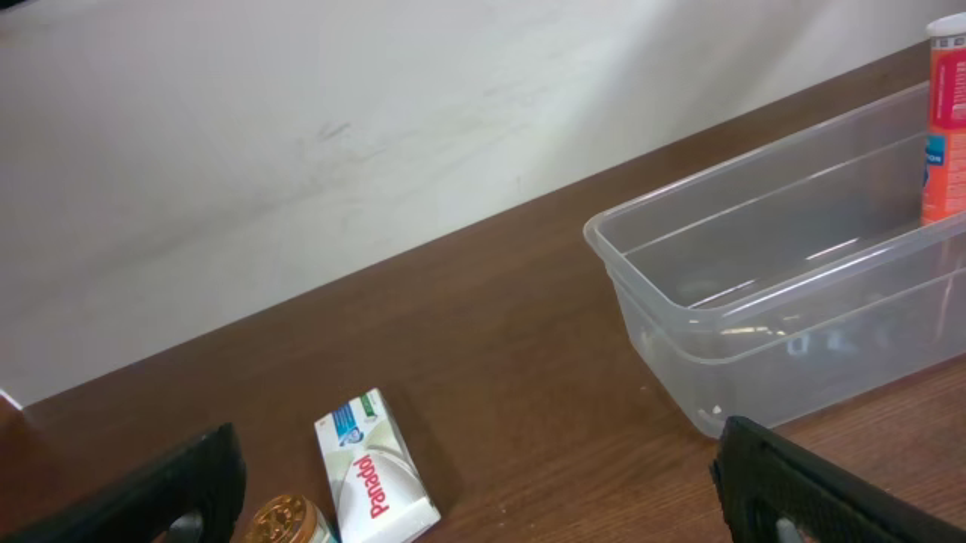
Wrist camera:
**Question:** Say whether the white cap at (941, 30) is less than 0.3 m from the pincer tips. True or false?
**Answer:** False

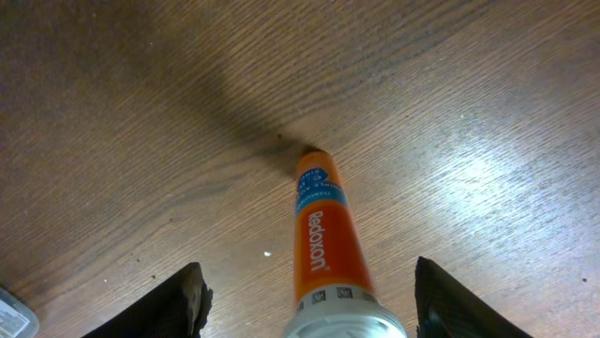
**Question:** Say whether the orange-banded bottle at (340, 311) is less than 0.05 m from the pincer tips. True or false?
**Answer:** True

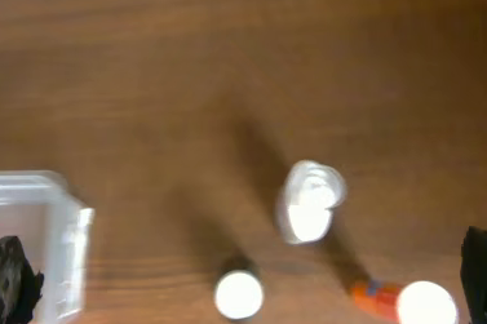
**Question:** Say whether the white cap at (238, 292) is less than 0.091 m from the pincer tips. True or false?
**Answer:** False

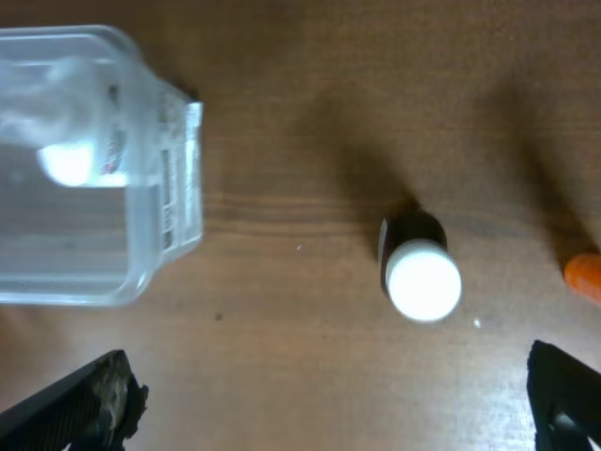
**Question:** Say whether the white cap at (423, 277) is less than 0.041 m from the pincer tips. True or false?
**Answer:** False

